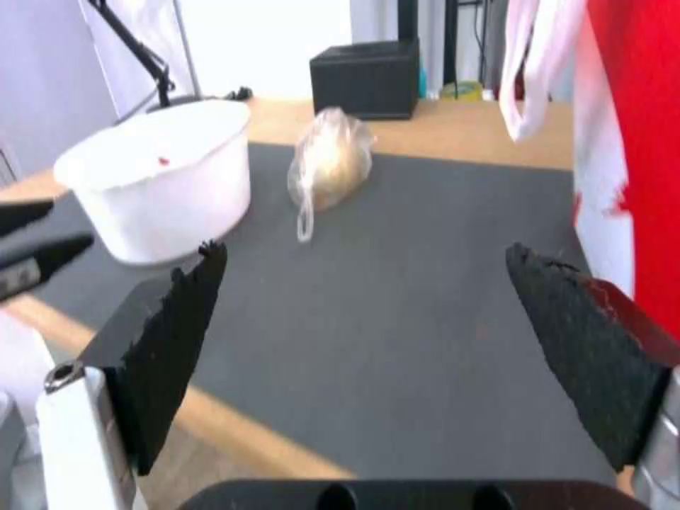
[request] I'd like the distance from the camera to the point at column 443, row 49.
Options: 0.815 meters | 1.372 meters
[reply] 1.372 meters
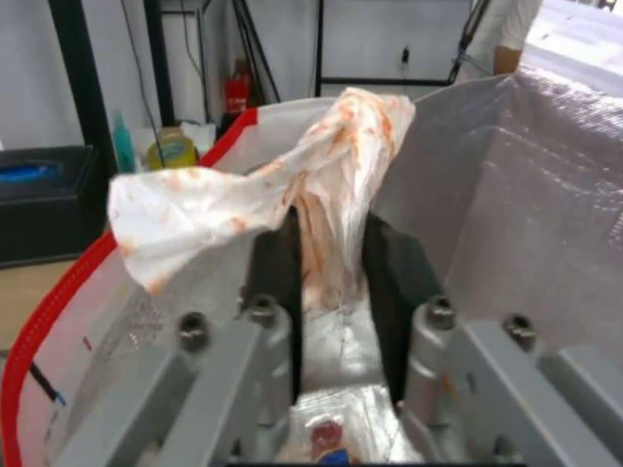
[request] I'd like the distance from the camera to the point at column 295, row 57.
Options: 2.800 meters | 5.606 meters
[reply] 2.800 meters
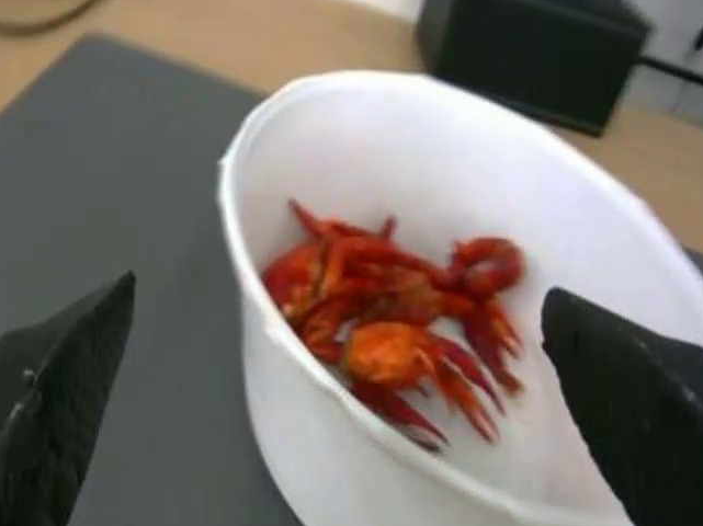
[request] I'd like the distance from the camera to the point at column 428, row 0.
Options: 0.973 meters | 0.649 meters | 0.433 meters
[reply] 0.649 meters
